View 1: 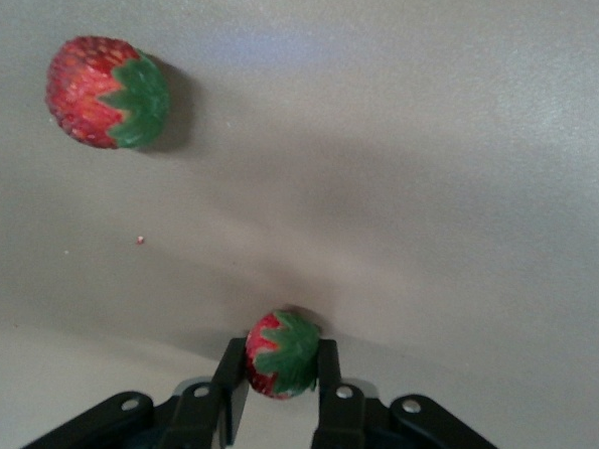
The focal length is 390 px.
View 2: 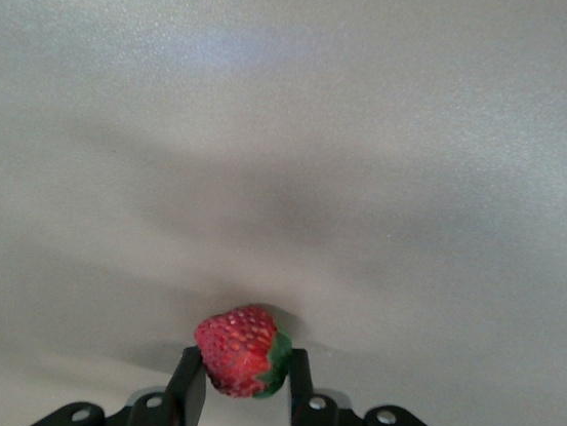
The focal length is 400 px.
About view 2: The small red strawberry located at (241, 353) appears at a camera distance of 5.3 in.
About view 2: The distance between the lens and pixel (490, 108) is 5.6 in.
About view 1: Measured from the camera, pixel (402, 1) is 4.7 in away.
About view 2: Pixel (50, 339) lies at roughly 6.3 in from the camera.
